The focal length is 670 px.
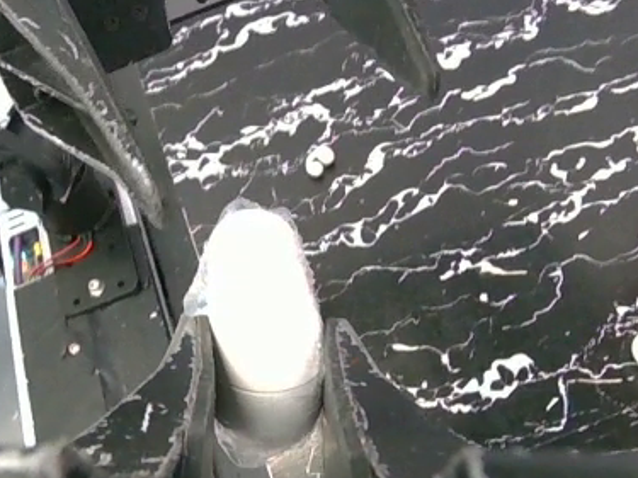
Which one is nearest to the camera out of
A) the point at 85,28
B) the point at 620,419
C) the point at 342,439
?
the point at 342,439

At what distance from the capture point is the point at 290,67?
668 millimetres

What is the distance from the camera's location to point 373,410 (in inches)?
3.54

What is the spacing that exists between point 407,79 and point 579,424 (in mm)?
334

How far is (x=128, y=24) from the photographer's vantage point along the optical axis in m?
0.22

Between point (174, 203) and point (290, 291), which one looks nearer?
point (290, 291)

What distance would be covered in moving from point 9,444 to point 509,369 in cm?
38.2

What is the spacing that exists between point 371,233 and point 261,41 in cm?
26.5

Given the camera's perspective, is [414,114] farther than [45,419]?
Yes

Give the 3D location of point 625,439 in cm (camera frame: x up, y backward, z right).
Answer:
(-13.3, -44.8, 20.2)

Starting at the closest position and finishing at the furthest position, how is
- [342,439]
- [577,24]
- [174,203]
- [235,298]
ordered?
[342,439] → [235,298] → [174,203] → [577,24]

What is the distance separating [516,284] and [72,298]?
36.1 cm

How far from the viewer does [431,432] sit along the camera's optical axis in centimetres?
8.1

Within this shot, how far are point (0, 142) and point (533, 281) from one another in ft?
1.33

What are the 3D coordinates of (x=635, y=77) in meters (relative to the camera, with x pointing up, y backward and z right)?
(0.143, -0.602, 0.280)

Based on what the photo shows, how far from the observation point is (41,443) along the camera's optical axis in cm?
49.6

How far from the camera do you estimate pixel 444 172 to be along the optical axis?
577 mm

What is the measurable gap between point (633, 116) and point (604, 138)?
0.114ft

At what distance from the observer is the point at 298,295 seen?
137mm

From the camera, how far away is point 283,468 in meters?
0.47

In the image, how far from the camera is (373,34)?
222mm

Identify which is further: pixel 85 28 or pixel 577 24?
pixel 577 24

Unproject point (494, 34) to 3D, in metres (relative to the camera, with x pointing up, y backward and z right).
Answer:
(0.197, -0.652, 0.169)
